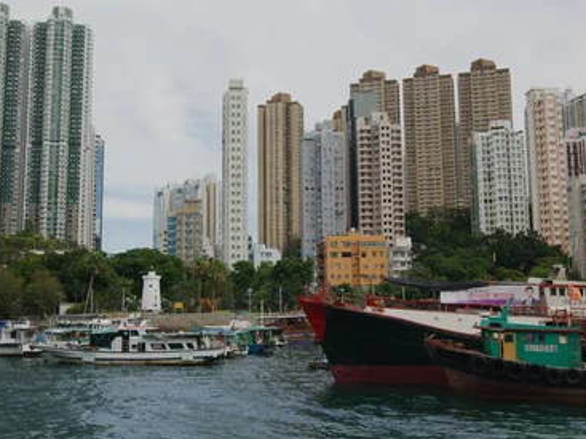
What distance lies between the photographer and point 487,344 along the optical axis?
28563 millimetres

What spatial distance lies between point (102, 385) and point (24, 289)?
4721 centimetres

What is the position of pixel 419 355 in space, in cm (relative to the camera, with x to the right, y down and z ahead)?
(563, 608, 3065)

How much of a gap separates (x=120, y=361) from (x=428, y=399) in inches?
921

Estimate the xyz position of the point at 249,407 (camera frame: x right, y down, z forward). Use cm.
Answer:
(-172, 749, 2695)

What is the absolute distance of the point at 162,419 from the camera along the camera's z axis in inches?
978

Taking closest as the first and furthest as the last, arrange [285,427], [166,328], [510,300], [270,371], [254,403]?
[285,427] → [254,403] → [510,300] → [270,371] → [166,328]

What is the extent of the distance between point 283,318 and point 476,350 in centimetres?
4887

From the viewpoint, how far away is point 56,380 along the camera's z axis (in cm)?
3600

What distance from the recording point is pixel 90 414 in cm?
2579

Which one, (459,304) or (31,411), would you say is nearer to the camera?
(31,411)

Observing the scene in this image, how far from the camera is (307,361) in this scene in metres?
47.9

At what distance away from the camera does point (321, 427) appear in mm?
22905

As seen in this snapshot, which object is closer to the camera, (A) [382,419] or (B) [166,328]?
(A) [382,419]

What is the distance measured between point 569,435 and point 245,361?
29336 mm

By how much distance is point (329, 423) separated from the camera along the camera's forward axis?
23416mm

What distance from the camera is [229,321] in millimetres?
77006

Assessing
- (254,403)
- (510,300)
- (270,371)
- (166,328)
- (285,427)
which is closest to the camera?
(285,427)

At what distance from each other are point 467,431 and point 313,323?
12.1 m

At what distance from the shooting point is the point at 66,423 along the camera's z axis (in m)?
23.9

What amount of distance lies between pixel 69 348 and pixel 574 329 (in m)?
32.6

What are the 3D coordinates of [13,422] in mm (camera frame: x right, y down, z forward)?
(-10044, 7292, 24082)
